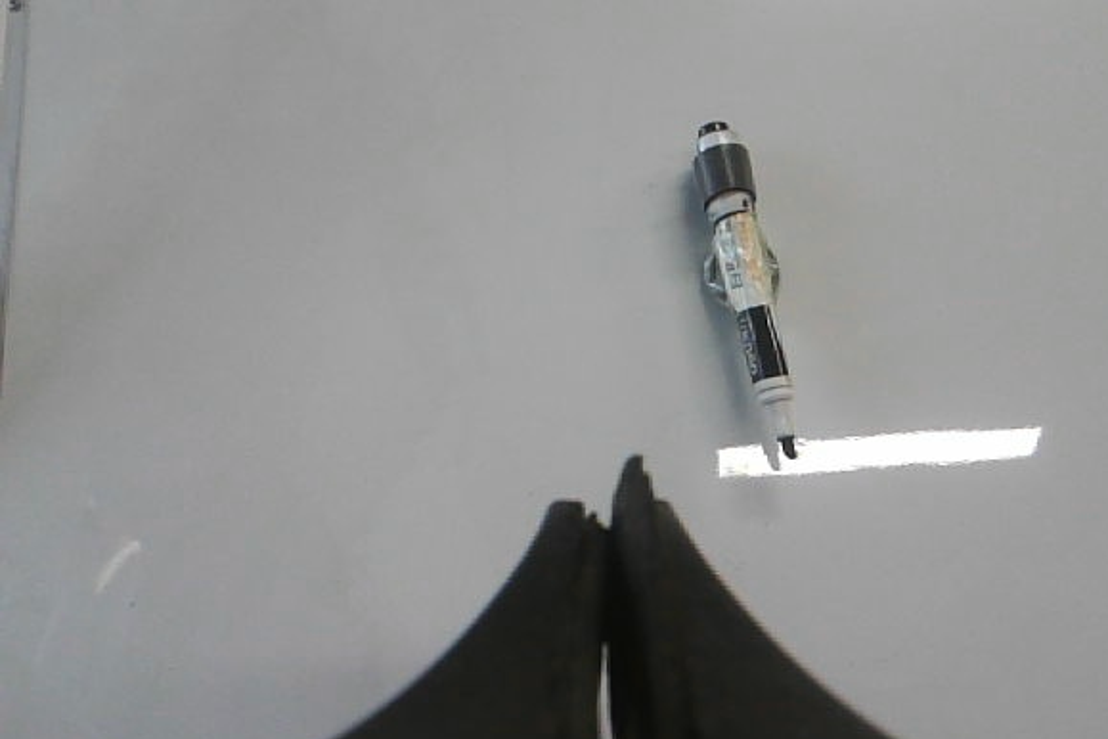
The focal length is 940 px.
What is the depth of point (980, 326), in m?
0.38
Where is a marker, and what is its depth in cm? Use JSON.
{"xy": [741, 267], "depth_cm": 36.1}
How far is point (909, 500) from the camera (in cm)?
36.3
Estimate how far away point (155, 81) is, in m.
0.43
